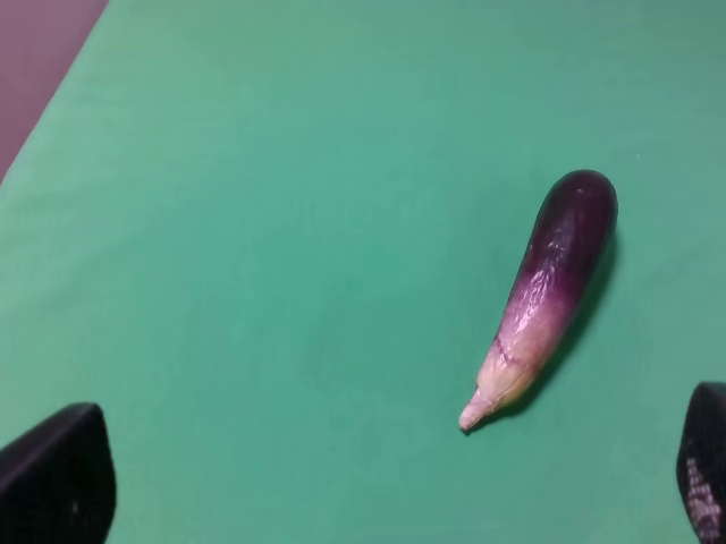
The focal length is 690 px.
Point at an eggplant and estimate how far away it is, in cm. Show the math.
Position in the image: (573, 229)
Edge pixels: (510, 292), (572, 320)
Apparent size = √((572 - 510)² + (320 - 292)²) = 68 px
Actual size ≈ 3.4 cm
Distance = focal length · actual size / apparent size = 690 · 3.4 / 68 = 34.5 cm
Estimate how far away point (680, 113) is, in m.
0.47
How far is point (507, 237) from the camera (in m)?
0.41
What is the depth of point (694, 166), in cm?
45.1
